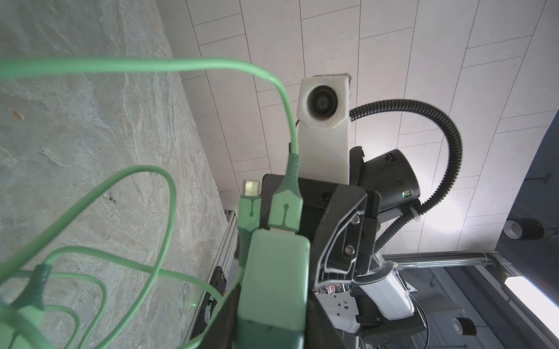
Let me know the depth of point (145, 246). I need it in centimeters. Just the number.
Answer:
30.7
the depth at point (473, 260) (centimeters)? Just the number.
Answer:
69.4
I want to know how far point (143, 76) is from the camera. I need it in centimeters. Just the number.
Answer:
33.7
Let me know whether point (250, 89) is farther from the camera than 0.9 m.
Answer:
nope
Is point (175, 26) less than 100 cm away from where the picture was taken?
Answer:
yep
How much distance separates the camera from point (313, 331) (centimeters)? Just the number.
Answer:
6.7
